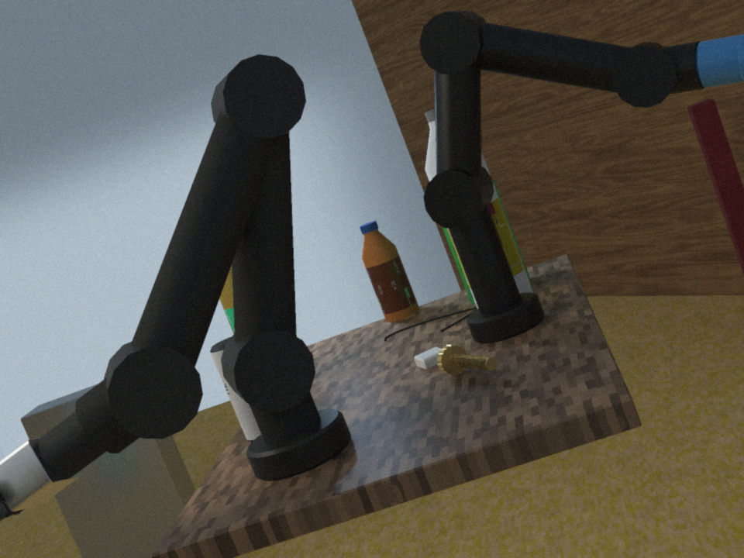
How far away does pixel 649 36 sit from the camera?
4421 millimetres

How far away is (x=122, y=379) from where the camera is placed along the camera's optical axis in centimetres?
101.0

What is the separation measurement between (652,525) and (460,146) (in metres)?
1.800

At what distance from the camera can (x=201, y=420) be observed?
620.5 cm

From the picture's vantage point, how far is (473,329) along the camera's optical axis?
1414 mm

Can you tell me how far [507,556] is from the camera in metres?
2.980

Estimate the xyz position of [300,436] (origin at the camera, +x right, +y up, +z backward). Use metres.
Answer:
(-0.079, -0.174, -1.171)

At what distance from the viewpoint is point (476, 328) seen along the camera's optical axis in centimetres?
140.8

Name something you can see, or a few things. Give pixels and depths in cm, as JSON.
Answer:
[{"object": "bolt", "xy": [459, 360], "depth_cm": 128.1}]

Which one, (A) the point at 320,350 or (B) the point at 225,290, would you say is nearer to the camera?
(B) the point at 225,290

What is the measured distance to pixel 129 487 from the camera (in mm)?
4065

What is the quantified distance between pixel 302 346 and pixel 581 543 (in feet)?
6.402

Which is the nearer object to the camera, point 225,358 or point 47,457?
point 47,457

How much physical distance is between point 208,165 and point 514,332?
484 millimetres

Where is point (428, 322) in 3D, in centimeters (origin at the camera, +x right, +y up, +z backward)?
(9.1, -6.8, -168.4)

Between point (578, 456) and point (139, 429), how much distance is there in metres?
2.676

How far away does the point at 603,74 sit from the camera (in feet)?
4.377
